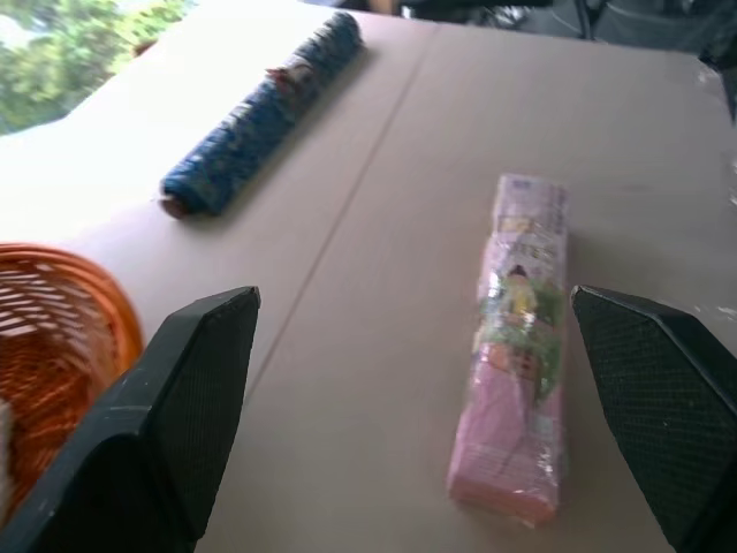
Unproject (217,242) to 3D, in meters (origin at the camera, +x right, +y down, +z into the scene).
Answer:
(-0.118, -0.028, 0.352)

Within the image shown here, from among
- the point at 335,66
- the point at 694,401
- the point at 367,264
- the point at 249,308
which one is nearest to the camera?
the point at 694,401

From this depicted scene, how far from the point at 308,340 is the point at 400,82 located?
0.318 m

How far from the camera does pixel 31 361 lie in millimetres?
283

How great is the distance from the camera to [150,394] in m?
0.061

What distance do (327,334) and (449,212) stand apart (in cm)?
14.4

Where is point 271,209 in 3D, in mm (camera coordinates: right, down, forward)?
(-80, -56, 371)

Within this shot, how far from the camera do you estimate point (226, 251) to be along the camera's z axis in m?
0.346

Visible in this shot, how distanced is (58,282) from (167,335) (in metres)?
0.240

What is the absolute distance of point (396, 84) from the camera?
479 millimetres

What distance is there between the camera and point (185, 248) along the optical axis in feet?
1.148

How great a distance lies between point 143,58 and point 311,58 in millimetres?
227

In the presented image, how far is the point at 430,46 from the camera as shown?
20.68 inches

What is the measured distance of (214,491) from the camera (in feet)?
0.241

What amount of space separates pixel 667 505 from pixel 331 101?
461 millimetres

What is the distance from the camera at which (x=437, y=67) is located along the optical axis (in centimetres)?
50.0

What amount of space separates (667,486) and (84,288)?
10.40 inches

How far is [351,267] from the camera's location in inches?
13.10

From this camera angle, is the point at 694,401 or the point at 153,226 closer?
the point at 694,401

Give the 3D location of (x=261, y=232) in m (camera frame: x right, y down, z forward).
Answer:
(-0.084, -0.036, 0.357)

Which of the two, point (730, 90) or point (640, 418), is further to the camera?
point (730, 90)

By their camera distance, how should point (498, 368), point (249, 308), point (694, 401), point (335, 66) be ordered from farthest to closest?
point (335, 66) → point (498, 368) → point (249, 308) → point (694, 401)

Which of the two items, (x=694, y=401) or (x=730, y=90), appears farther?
(x=730, y=90)
